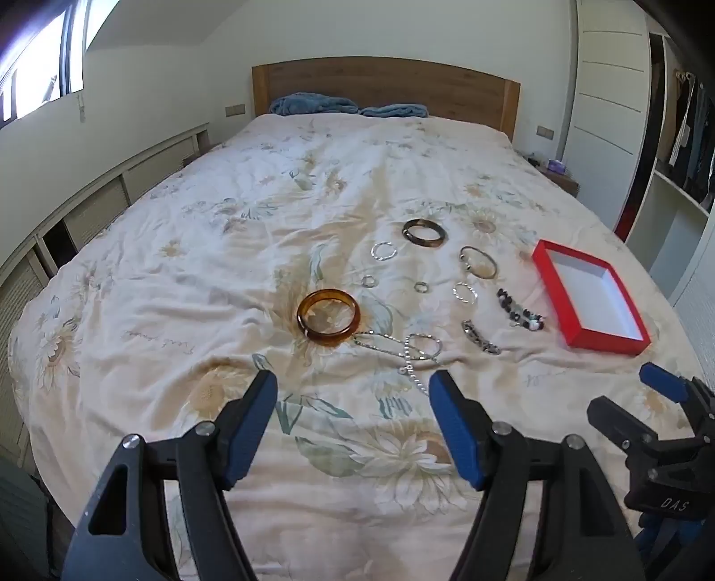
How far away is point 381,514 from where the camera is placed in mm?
168

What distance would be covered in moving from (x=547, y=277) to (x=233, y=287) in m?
0.462

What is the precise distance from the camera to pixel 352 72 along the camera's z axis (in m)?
1.334

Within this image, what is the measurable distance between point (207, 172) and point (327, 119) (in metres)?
0.763

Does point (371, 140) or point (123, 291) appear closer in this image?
point (123, 291)

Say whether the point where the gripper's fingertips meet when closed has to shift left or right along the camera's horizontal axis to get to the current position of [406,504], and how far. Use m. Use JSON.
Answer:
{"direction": "right", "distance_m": 0.041}

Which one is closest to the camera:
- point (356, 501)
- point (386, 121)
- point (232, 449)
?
point (232, 449)

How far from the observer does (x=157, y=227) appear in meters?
0.503

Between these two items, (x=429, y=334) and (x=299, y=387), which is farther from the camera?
(x=429, y=334)

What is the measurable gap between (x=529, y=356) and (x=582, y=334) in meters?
0.089

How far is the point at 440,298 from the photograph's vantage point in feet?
1.154

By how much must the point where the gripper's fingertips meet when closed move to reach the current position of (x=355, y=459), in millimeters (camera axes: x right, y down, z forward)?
(2, 91, 63)

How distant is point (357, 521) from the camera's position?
16.4 cm

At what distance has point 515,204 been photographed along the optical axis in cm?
59.1

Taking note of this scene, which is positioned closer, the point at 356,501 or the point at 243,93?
the point at 356,501

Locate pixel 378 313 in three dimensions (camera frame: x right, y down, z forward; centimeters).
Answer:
(2.9, 1.4, 33.1)

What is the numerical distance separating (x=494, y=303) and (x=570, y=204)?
703 millimetres

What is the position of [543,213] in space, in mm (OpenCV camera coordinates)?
(496, -228, 565)

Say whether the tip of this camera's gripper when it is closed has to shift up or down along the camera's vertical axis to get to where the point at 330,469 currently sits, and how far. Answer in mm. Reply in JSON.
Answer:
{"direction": "down", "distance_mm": 98}

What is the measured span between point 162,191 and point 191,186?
0.446 feet

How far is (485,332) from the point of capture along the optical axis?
0.314m

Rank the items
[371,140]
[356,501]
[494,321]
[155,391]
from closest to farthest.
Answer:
1. [356,501]
2. [155,391]
3. [494,321]
4. [371,140]

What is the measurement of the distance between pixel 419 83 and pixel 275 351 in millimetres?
1899

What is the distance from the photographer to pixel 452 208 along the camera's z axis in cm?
53.1

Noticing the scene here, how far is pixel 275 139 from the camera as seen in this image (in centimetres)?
108.3

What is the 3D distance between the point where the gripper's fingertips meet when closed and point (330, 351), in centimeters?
16.3

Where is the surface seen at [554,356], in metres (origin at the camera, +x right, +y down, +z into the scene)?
(0.252, 0.070, 0.272)
